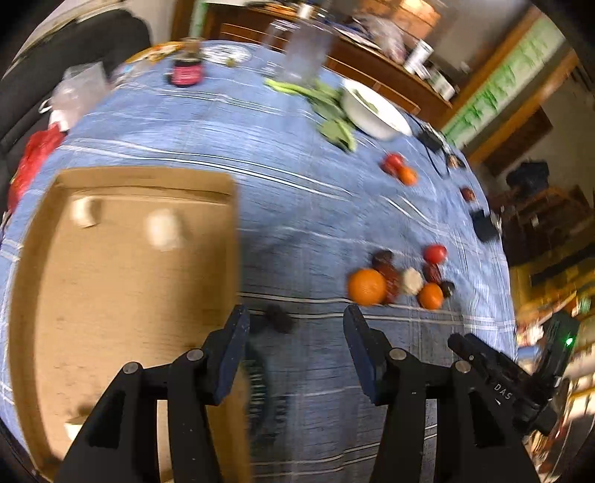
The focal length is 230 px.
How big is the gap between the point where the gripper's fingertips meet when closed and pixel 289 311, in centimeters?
6.7

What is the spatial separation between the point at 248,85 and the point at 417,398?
45.3 centimetres

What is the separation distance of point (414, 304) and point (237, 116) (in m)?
0.34

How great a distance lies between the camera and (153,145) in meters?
0.21

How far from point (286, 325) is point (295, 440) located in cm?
10.6

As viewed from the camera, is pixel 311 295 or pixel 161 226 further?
pixel 311 295

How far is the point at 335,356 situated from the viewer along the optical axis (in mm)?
189

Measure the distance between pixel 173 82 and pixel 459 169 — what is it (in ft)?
2.32

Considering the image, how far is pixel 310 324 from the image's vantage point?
196 millimetres

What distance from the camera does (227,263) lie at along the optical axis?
18.3 cm

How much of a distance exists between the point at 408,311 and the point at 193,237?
0.799ft

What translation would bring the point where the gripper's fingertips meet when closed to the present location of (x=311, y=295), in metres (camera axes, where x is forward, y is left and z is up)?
(0.077, -0.014, -0.007)

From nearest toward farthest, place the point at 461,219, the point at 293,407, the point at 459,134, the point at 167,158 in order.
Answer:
the point at 293,407 → the point at 167,158 → the point at 461,219 → the point at 459,134

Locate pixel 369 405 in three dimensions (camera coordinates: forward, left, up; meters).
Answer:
(0.178, -0.071, -0.151)

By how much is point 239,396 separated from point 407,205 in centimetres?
31.8

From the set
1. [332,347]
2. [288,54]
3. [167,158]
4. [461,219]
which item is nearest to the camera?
[332,347]

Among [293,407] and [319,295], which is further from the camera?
[319,295]

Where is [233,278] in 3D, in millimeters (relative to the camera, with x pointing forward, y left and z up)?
(156, 45, -20)

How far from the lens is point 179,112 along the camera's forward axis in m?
0.25

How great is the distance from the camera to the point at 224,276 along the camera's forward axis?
18.6 cm

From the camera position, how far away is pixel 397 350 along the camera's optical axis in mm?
74

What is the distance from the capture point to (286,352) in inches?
7.01

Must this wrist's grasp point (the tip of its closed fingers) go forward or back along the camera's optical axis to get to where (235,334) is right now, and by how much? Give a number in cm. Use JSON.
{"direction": "back", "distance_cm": 3.7}

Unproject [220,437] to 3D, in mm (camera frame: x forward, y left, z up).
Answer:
(126, 60, -146)

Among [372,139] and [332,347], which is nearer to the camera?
[332,347]

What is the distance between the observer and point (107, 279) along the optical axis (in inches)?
5.61

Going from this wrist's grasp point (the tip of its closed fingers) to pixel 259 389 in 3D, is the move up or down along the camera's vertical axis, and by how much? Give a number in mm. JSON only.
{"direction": "down", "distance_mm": 77}
